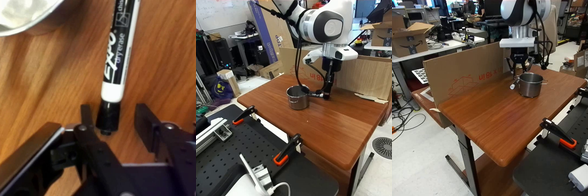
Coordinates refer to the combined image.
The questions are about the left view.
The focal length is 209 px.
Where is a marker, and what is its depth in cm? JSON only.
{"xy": [120, 39], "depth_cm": 14.6}
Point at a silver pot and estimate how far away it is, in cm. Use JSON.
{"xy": [45, 15], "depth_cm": 9.5}
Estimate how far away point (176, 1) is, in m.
0.147
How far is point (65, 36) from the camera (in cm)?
16.2
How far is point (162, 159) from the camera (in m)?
0.110
